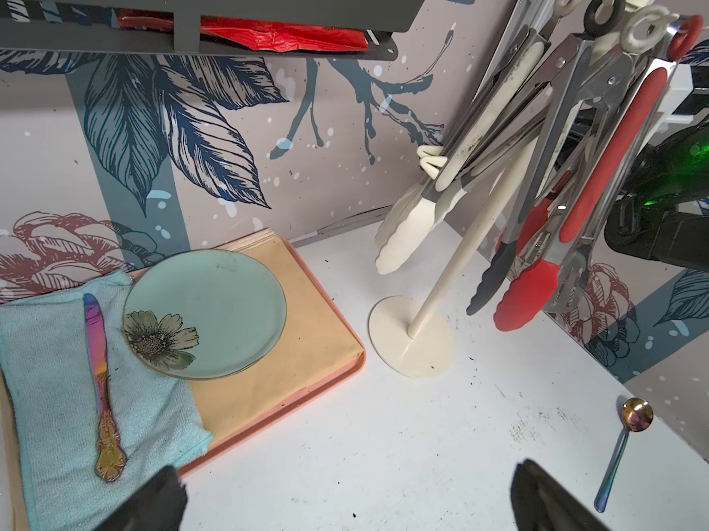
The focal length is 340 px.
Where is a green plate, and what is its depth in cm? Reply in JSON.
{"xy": [206, 310], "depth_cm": 45.6}
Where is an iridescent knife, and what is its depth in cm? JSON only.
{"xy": [112, 458], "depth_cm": 32.9}
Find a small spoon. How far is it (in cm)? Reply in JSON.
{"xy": [637, 410], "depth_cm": 51.7}
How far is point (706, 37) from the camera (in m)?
0.437
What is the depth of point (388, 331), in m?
0.517
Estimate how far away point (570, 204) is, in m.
0.272
